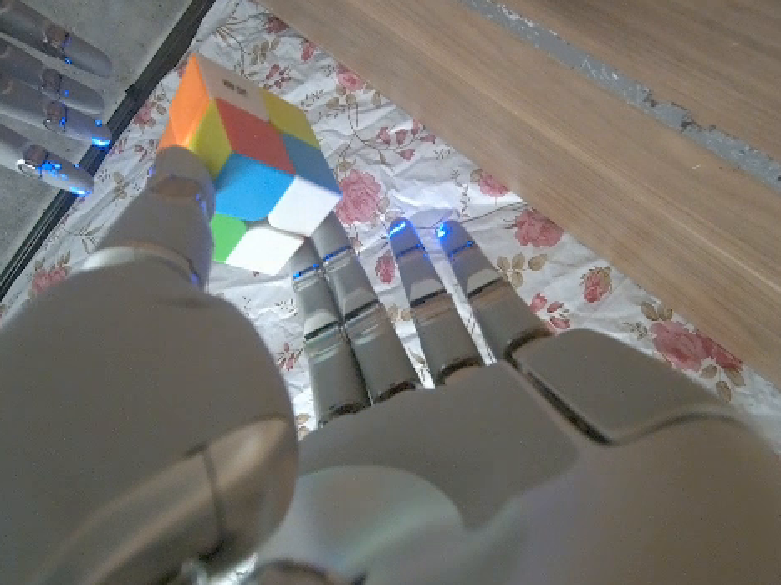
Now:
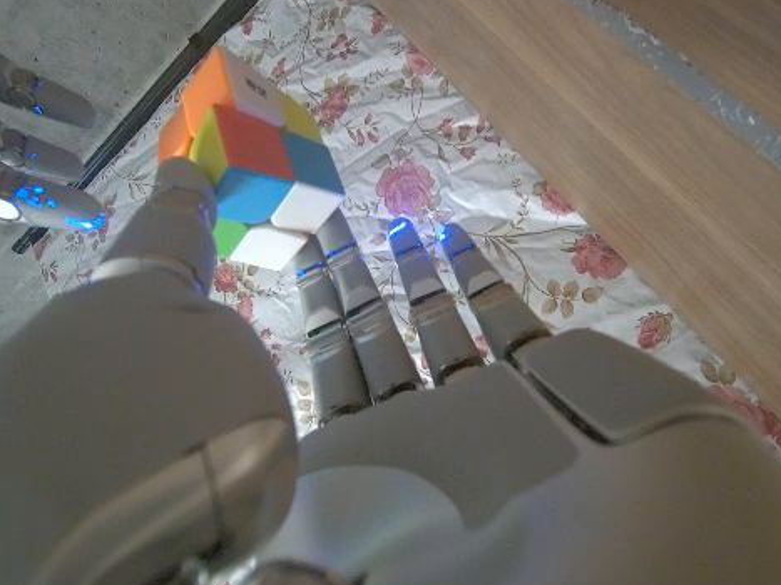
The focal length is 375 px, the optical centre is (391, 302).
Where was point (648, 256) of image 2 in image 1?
[578, 218]
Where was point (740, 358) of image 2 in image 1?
[670, 293]
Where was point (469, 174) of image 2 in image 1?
[411, 174]
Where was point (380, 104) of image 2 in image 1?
[320, 123]
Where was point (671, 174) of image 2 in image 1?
[573, 137]
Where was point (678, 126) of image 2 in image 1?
[566, 93]
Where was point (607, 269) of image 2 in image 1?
[547, 238]
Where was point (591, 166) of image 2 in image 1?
[512, 145]
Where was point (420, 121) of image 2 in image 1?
[359, 133]
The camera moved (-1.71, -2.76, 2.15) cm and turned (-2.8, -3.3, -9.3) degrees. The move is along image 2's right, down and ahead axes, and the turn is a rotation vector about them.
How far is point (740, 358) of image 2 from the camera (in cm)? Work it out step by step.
Same point in image 1: (670, 293)
Lens distortion: small
Without the rotation = (670, 293) rotated by (2.8, 3.3, 9.3) degrees = (704, 323)
Disparity in x = 704 − 740 = -36 px
Pixels from centre = 704 − 391 = 313 px
Depth = (focal length × move right − pixels from centre × move ahead) / disparity = (375 × (-1.71) − 313 × 2.15) / (-36) = (-641.25 − 672.95) / (-36) = -1314.2 / (-36) = 36.5 cm
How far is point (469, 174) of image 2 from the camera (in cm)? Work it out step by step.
Same point in image 1: (411, 174)
Lens distortion: small, but non-square pixels can throw off triangulation
Depth by eye ≈ 52.3 cm
